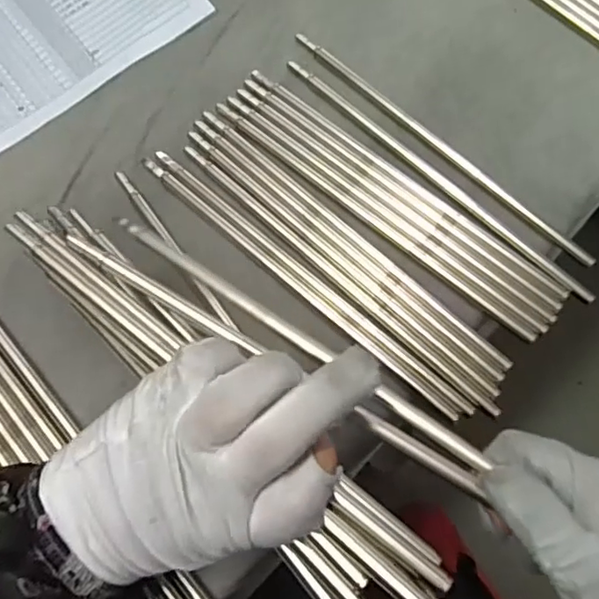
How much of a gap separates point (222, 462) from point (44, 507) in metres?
0.085

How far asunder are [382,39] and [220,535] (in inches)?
12.12

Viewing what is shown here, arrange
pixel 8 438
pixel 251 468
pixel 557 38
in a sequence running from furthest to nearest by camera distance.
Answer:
pixel 557 38
pixel 8 438
pixel 251 468

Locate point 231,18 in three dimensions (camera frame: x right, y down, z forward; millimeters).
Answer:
(-46, -194, 378)

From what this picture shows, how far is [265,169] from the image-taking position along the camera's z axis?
34.2cm

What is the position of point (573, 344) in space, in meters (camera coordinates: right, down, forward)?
(0.721, 0.116, 1.449)

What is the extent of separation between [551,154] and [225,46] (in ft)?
0.739

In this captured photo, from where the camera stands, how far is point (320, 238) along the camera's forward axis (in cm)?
32.8

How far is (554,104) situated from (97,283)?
29.1 centimetres

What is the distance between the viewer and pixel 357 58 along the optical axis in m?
0.359

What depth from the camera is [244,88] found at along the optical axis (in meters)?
0.359

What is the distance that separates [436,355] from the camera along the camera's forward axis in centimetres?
30.3

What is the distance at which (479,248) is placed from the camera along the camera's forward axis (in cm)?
31.4

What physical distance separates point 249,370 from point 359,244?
0.139 meters

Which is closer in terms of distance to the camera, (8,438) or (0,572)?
(0,572)

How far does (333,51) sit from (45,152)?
19.4 centimetres

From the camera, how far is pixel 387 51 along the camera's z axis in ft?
1.180

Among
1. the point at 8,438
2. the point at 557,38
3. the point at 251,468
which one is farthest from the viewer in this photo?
the point at 557,38

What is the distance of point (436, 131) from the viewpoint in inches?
13.46

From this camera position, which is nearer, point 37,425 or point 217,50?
point 37,425

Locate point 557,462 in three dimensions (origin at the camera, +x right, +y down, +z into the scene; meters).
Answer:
(0.105, 0.065, 0.230)

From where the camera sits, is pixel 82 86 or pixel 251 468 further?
pixel 82 86

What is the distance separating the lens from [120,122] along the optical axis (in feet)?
1.204
